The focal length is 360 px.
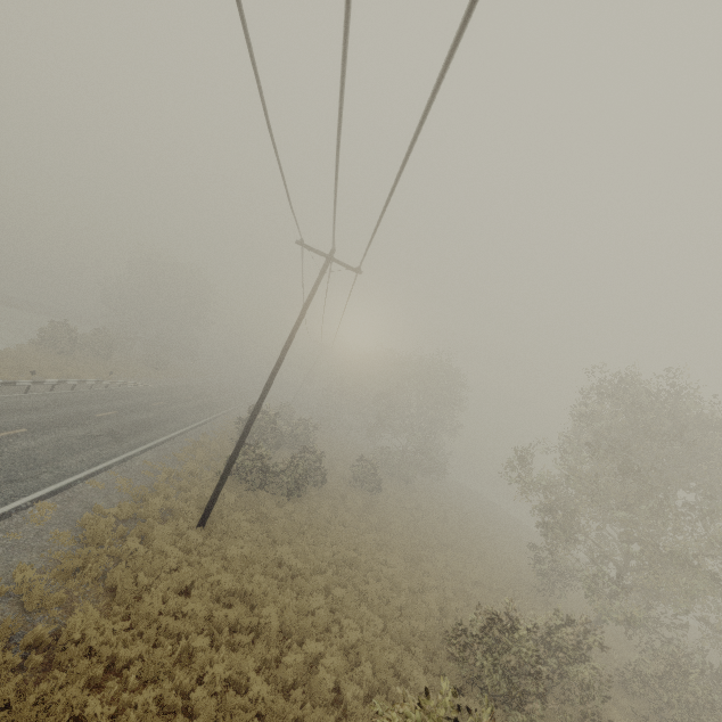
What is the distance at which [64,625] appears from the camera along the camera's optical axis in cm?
811

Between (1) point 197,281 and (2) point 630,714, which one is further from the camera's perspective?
(1) point 197,281

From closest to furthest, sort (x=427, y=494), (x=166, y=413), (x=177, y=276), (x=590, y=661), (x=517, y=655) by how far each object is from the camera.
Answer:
(x=517, y=655) < (x=590, y=661) < (x=166, y=413) < (x=427, y=494) < (x=177, y=276)

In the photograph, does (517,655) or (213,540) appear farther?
(213,540)

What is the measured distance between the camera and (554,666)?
1149 centimetres

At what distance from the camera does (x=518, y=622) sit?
10923 millimetres

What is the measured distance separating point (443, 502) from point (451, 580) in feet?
66.7

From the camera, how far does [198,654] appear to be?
8.52m

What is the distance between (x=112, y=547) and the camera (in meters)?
10.8

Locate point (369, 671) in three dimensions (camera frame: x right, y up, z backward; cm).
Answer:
(23, -846, -986)

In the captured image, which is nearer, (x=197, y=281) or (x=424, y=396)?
(x=424, y=396)

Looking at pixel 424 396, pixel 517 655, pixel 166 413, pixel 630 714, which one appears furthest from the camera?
pixel 424 396

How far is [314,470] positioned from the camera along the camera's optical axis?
25.1m

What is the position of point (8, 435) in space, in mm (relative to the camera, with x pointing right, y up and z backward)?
(-14066, -3016, -14577)

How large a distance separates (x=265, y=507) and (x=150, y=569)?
8.14 m

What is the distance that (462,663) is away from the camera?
11885 mm

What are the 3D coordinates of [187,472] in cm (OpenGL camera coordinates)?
(-879, -567, -1845)

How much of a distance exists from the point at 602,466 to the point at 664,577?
14.4ft

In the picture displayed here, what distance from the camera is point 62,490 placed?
12.8 metres

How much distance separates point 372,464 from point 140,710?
76.2ft
